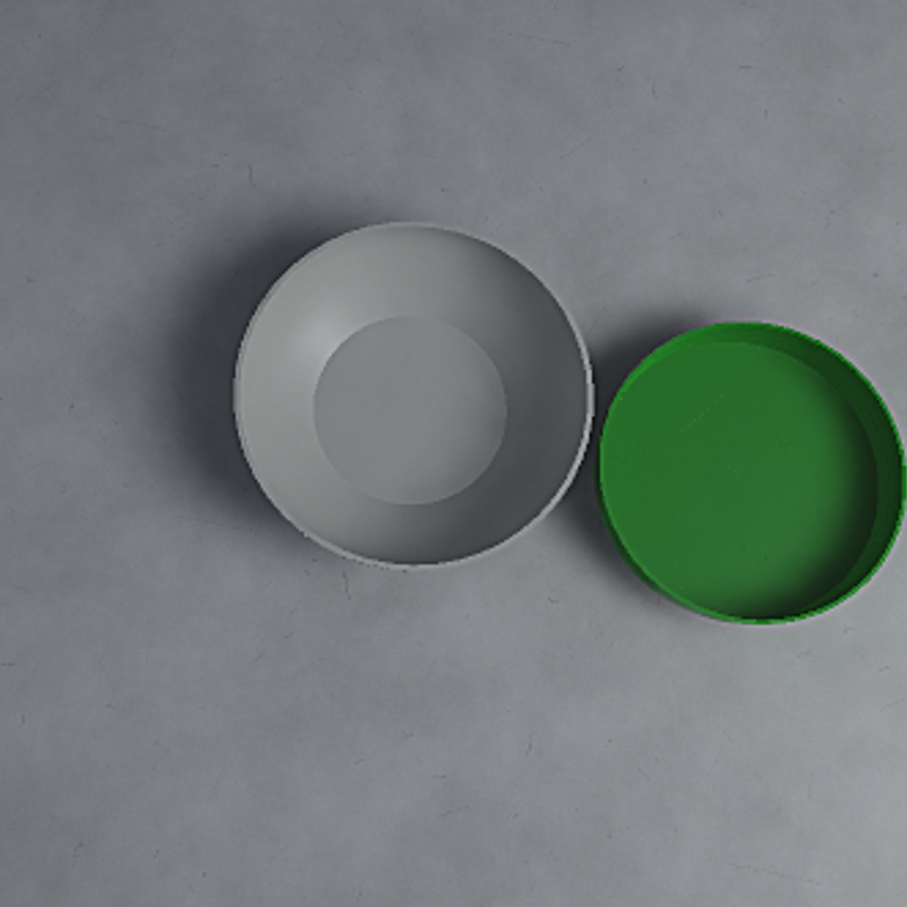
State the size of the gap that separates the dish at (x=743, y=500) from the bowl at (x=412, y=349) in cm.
1.1
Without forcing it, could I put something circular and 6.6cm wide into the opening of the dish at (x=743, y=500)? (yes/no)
yes
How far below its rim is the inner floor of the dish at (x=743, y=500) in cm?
2.4
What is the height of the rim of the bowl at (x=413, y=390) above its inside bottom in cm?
3.8
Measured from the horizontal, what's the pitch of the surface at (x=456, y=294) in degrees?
34
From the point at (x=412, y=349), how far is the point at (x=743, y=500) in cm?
17.6
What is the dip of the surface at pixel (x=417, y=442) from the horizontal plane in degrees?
0
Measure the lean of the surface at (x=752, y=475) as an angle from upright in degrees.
90
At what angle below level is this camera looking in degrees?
78
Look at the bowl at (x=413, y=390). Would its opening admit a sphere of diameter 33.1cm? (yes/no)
no
